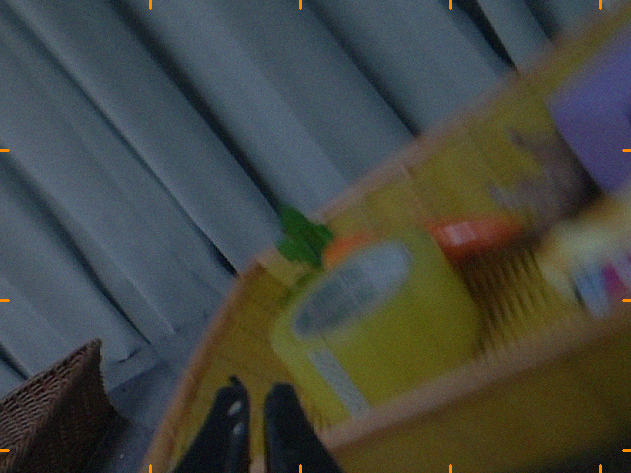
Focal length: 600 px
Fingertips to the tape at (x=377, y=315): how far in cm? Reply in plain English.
The tape at (x=377, y=315) lies roughly 20.4 cm from the fingertips.

